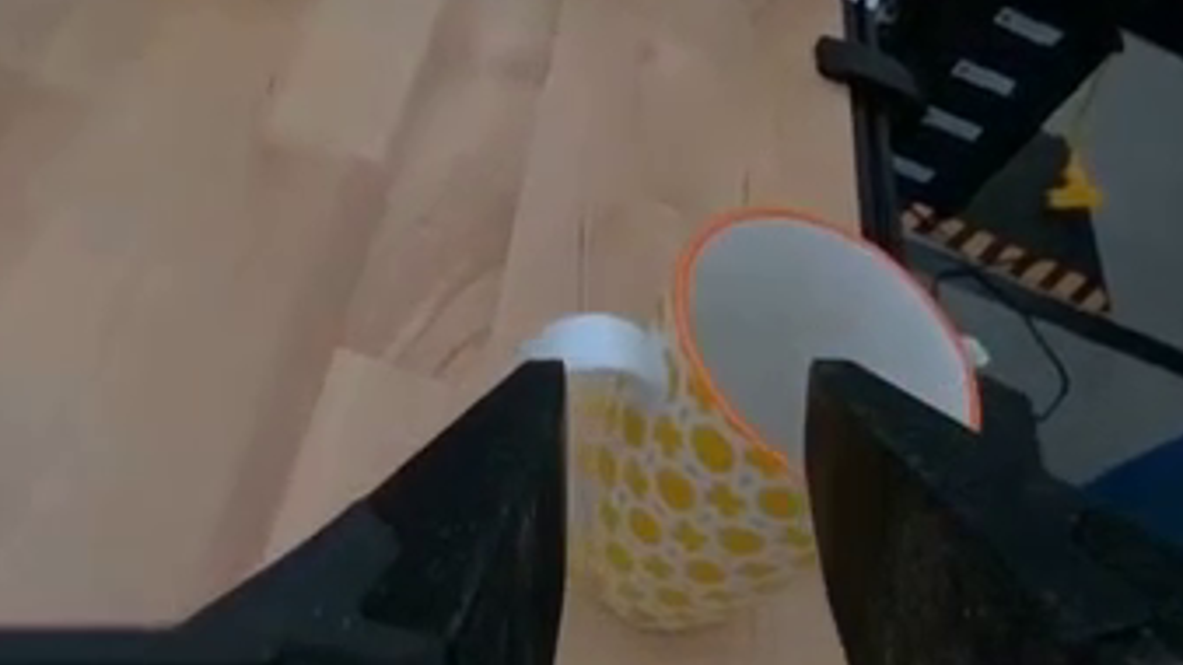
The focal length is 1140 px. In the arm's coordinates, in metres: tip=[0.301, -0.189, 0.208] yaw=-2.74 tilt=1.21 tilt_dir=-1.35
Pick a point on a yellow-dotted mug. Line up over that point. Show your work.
Yellow-dotted mug: at (740, 425)
Going straight down, the gripper lands: below the picture
Offset right in the picture ≈ 0.069 m
Offset up in the picture ≈ 0.087 m
Picture right, in the arm's axes = (cos(yaw), sin(yaw)) = (cos(-2.74), sin(-2.74)) = (-0.920, -0.391)
Picture up, in the arm's axes = (-sin(yaw), cos(yaw)) = (0.391, -0.920)
Move = offset right · picture right + offset up · picture up = 0.069 · (-0.920, -0.391) + 0.087 · (0.391, -0.920) = (-0.029, -0.107) m
Goal = tip + move = (0.301, -0.189) + (-0.029, -0.107) = (0.272, -0.296) m
Distance to move = √((-0.029)² + (-0.107)²) = 0.111 m
Lined up before the move (within 0.02 m)? 0.111 ≥ 0.02, so no
